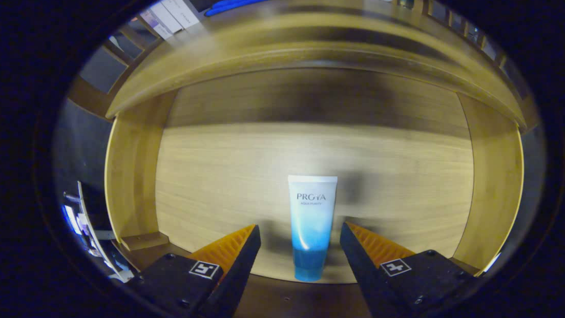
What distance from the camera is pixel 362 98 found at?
0.168m

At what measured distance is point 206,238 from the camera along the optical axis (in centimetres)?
18.4

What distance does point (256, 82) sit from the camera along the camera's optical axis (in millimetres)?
201

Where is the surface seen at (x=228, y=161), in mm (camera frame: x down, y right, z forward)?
(3, -65, 190)

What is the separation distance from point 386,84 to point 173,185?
1.119 feet

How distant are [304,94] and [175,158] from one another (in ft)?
0.678

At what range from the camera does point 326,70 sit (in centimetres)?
18.4

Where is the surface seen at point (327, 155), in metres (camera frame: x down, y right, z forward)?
(-0.004, 0.046, 0.168)

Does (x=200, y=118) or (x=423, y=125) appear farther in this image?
(x=200, y=118)

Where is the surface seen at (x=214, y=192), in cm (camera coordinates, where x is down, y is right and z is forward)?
(4.7, -8.5, 18.8)

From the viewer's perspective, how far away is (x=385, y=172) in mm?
151

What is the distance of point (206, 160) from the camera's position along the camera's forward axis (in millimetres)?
196

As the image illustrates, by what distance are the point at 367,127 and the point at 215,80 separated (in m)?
0.232

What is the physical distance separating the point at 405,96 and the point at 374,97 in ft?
0.165

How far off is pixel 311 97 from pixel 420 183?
0.176 metres

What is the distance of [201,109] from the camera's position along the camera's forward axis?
0.692 feet

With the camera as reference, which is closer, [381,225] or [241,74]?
[381,225]

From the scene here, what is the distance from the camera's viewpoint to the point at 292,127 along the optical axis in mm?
181

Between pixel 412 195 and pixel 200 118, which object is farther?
pixel 200 118

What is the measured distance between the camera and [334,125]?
6.72 inches

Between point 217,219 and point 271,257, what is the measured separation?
0.084 metres
